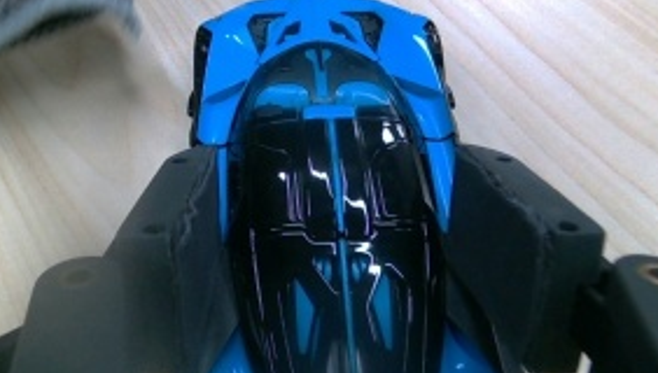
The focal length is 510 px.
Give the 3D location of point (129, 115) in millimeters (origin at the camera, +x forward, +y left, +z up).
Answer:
(148, 60, 21)

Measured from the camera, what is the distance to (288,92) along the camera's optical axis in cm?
10.7

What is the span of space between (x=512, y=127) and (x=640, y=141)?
0.120 ft

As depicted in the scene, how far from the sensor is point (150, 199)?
0.076 meters

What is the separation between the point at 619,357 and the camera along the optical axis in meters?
0.065

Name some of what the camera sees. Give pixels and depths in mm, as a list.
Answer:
- car [327,166]: 89 mm

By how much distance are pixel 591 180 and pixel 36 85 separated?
168mm

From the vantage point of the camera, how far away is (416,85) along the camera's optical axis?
0.112m

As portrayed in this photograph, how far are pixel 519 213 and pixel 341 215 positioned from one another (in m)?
0.027

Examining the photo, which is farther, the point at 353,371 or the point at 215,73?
the point at 215,73

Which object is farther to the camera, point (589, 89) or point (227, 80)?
point (589, 89)

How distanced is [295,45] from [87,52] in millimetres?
82

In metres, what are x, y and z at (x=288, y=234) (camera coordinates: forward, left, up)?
(0.085, 0.007, -0.008)

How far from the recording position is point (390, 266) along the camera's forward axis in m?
0.083

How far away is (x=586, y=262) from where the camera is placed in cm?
7.0

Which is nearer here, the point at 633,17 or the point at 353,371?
the point at 353,371

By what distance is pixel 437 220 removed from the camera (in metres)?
0.093

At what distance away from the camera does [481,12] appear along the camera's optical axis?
17.5 cm
